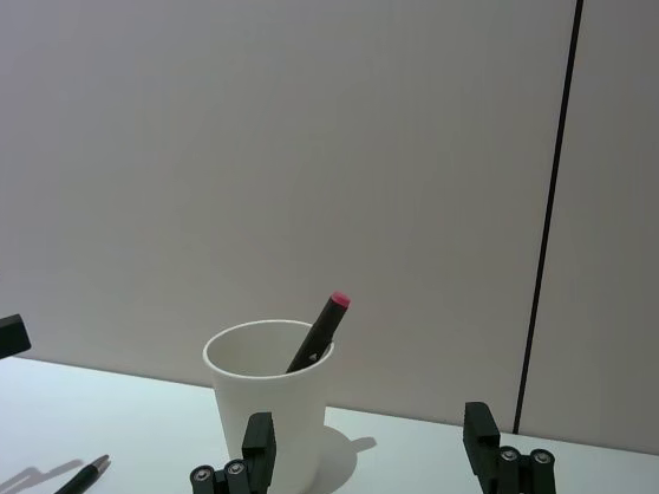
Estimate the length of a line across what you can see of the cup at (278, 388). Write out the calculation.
Actual span ≈ 12.9 cm
Endpoints: (260, 320), (305, 489)
Span in the image = sqrt((305 - 260)^2 + (489 - 320)^2) = 175 px
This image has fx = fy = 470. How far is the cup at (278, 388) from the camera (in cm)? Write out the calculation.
Distance = focal length * actual span / span in the image = 470 * 12.9 / 175 = 34.6 cm
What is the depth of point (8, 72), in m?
0.407
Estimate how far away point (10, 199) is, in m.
0.453
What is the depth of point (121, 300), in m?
0.466
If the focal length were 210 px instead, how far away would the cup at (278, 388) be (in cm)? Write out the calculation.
Distance = focal length * actual span / span in the image = 210 * 12.9 / 175 = 15.5 cm
